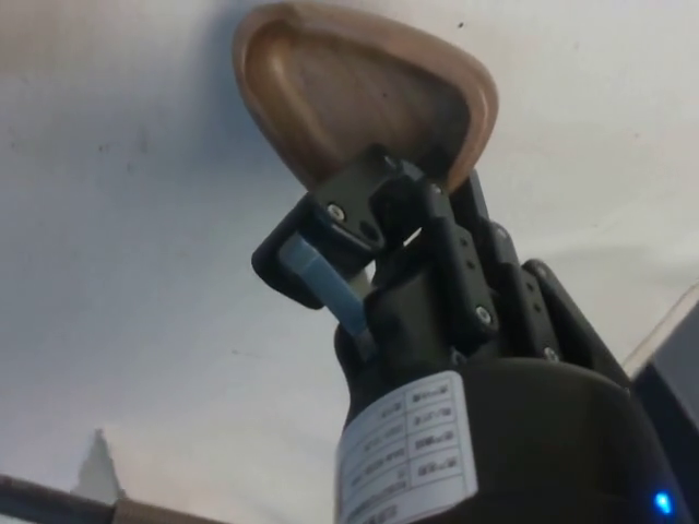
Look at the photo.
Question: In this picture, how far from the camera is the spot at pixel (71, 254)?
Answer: 0.321 m

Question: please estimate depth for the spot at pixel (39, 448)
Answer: 0.428 m

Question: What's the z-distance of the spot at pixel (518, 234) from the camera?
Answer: 0.394 m

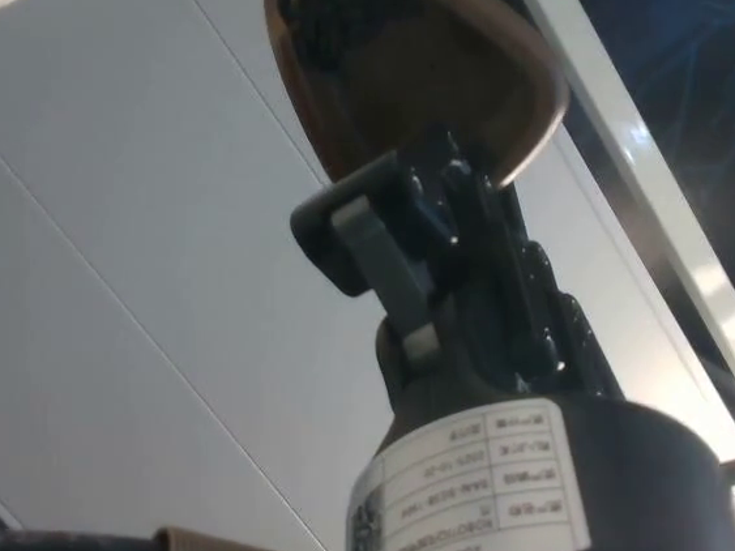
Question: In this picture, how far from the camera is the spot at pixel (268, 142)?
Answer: 1.430 m

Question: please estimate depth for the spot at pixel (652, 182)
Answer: 1.987 m

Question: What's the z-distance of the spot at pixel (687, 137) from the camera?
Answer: 2.556 m

